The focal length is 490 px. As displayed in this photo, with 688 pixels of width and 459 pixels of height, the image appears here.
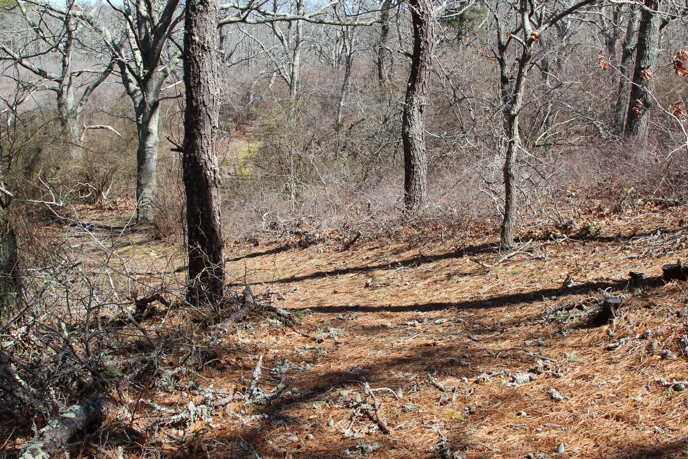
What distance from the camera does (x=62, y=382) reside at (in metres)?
3.05

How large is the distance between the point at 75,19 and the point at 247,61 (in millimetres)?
19751

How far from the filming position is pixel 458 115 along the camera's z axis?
1170cm

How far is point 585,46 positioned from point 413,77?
10378 millimetres

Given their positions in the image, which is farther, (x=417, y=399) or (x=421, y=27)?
(x=421, y=27)

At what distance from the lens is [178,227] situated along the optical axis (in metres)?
9.96

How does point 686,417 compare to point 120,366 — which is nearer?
point 686,417

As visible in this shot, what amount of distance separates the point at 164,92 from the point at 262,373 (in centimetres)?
1895

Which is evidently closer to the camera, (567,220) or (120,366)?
(120,366)

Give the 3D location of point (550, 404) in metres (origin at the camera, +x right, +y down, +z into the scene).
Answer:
(1.24, 1.05, 2.96)

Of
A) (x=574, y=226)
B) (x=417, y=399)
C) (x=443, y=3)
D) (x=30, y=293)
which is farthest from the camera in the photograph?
(x=443, y=3)

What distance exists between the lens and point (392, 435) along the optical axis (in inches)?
112

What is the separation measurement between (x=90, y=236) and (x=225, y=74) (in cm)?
1678

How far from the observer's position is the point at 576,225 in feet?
21.1

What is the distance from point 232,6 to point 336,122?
5.54 metres

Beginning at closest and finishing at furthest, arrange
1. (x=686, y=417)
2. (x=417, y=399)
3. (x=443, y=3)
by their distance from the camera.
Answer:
(x=686, y=417)
(x=417, y=399)
(x=443, y=3)

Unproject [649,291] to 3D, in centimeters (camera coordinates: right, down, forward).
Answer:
(249, 50, 398)

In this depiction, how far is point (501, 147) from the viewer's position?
22.8 ft

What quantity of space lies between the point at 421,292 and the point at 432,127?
28.1 ft

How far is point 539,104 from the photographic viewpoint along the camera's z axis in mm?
11142

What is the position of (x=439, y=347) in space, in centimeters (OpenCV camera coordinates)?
(77, 95, 397)

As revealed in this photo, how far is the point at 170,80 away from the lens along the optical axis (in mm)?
28999

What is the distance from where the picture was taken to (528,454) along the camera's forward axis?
99.7 inches
